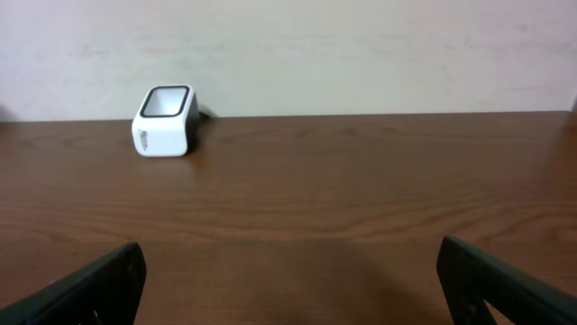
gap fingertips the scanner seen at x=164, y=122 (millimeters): 418
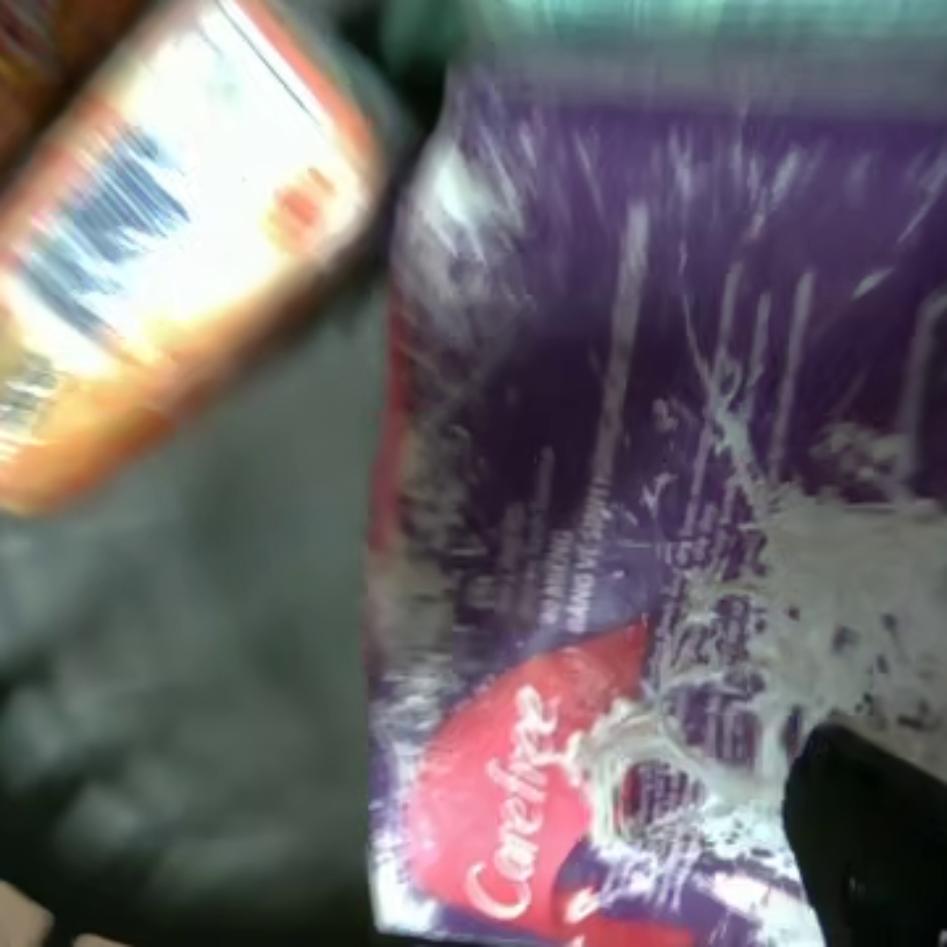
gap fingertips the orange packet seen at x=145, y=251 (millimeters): 67
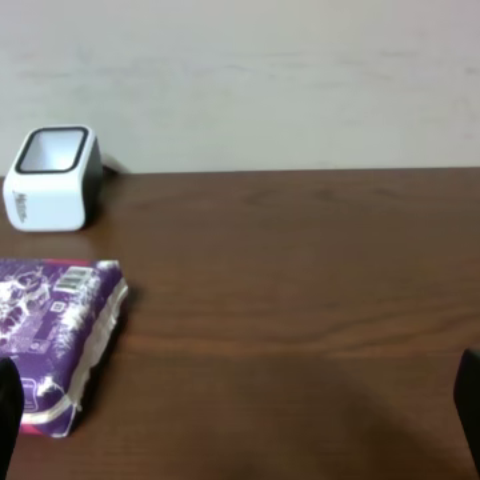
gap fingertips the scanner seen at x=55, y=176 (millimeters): 419
